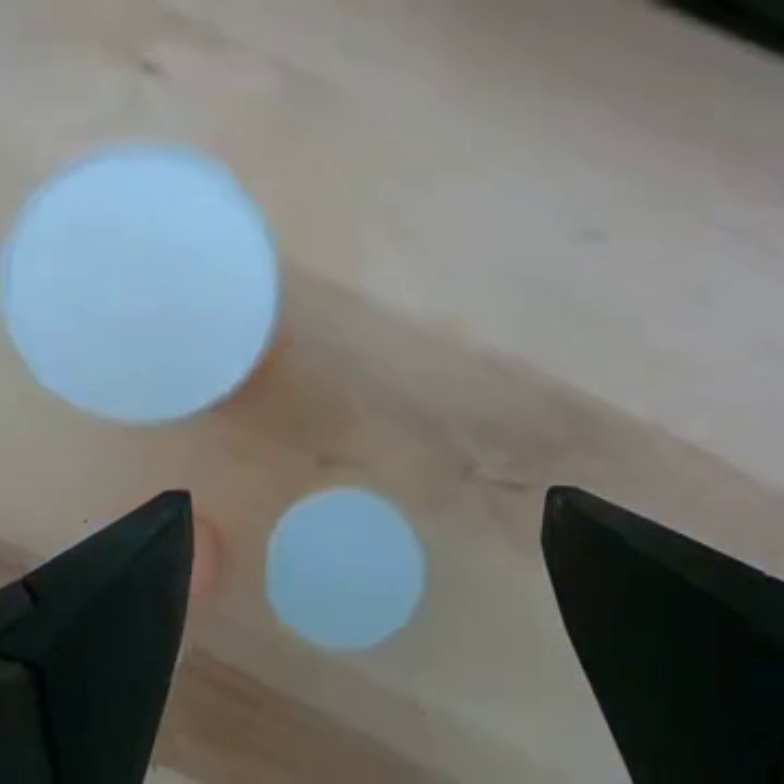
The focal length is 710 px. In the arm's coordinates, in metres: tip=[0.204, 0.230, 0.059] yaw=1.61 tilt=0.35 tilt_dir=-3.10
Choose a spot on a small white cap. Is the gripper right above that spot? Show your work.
Small white cap: pixel (343, 569)
Spot straight below the gripper: (364, 514)
Gap right in the image ≈ -0.003 m
Gap up in the image ≈ -0.010 m
Image right, in the arm's axes = (cos(yaw), sin(yaw)) = (cos(1.61), sin(1.61)) = (-0.039, 0.999)
Image up, in the arm's axes = (-sin(yaw), cos(yaw)) = (-0.999, -0.039)
Move = gap right × image right + gap up × image up = -0.003 × (-0.039, 0.999) + (-0.010) × (-0.999, -0.039) = (0.010, -0.003) m
New position = tip + move = (0.204, 0.230) + (0.010, -0.003) = (0.214, 0.227) m
Distance to move = √(0.010² + (-0.003)²) = 0.010 m
Lined up (within 0.02 m)? 0.010 < 0.02, so yes
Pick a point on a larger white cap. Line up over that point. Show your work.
Larger white cap: pixel (136, 284)
Spot straight below the gripper: (364, 514)
Gap right in the image ≈ -0.036 m
Gap up in the image ≈ 0.037 m
Image right, in the arm's axes = (cos(yaw), sin(yaw)) = (cos(1.61), sin(1.61)) = (-0.039, 0.999)
Image up, in the arm's axes = (-sin(yaw), cos(yaw)) = (-0.999, -0.039)
Move = gap right × image right + gap up × image up = -0.036 × (-0.039, 0.999) + 0.037 × (-0.999, -0.039) = (-0.036, -0.037) m
New position = tip + move = (0.204, 0.230) + (-0.036, -0.037) = (0.168, 0.193) m
Distance to move = √((-0.036)² + (-0.037)²) = 0.052 m
Lined up already (within 0.02 m)? 0.052 ≥ 0.02, so no
